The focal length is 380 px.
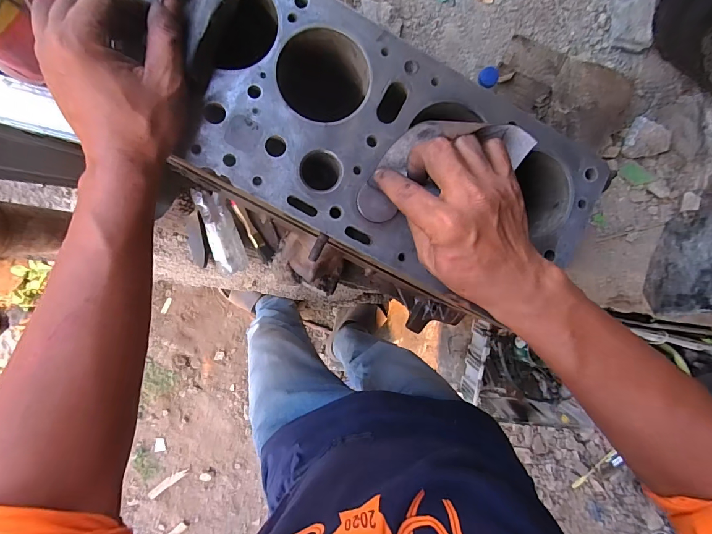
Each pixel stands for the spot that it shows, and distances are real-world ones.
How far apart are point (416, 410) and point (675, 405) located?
0.281 m

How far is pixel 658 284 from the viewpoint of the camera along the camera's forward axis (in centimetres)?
87.8

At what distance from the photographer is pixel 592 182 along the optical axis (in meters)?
0.349

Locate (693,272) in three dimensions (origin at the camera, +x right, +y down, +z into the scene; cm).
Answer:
(70.6, 1.2, 79.0)

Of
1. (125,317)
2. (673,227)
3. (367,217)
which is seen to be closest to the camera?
(125,317)

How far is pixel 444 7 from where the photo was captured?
822 millimetres

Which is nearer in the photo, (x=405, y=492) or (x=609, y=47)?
(x=405, y=492)

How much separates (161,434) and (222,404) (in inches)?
9.78

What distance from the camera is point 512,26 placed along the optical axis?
2.634 feet

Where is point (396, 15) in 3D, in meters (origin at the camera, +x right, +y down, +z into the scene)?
(0.088, -0.548, 0.824)

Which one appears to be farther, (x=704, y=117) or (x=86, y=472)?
(x=704, y=117)

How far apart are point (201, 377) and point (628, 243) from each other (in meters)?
1.371

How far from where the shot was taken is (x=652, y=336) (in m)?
1.323

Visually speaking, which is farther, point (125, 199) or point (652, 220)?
point (652, 220)

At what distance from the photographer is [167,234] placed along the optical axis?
0.842 meters

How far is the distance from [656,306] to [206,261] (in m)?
1.043

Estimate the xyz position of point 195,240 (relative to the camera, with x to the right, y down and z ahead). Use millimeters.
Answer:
(-353, -59, 831)

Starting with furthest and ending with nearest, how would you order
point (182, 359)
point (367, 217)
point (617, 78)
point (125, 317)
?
point (182, 359) → point (617, 78) → point (367, 217) → point (125, 317)

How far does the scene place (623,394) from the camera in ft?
0.909

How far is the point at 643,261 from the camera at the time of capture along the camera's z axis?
0.913 metres

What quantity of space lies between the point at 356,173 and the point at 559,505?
1.996 metres

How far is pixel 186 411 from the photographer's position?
138.6cm

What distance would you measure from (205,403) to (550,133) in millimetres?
1417
